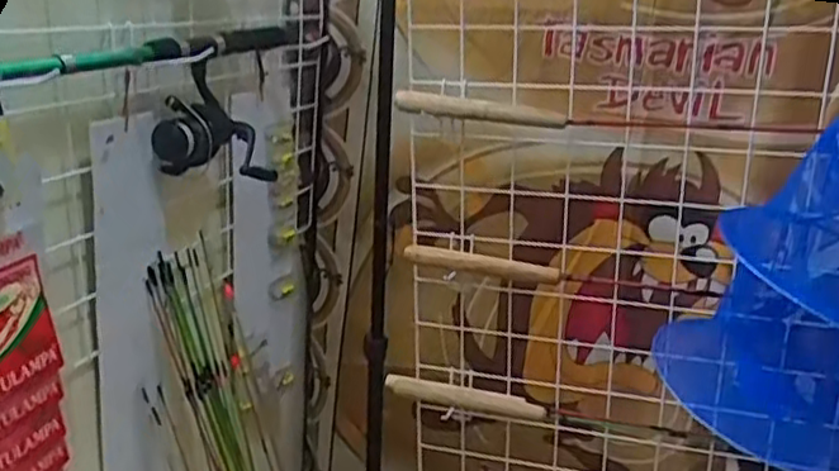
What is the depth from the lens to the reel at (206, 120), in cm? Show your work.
Opposite edges: (160, 170), (275, 170)
Actual size across the line of sight ≈ 11.2 cm
Size in pixels = 275 - 160 = 115 px
Focal length ≈ 760 px
Distance = focal length * actual size / size in pixels = 760 * 11.2 / 115 = 74.0 cm
